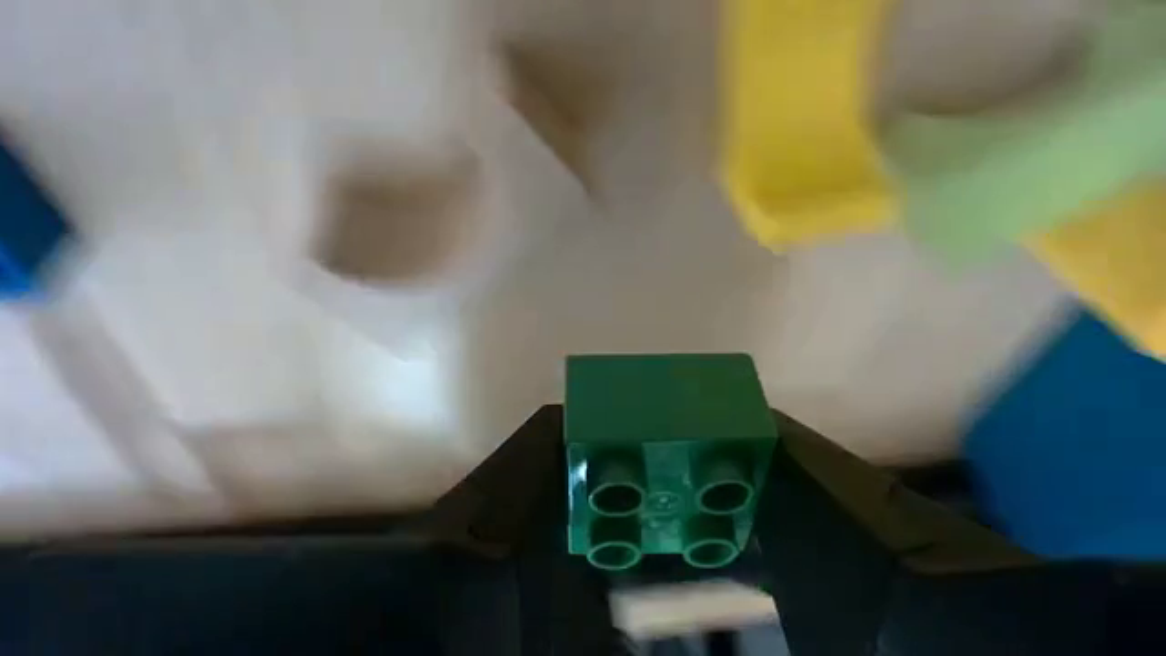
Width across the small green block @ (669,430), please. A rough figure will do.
3 cm

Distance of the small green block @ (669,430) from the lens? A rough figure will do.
8 cm

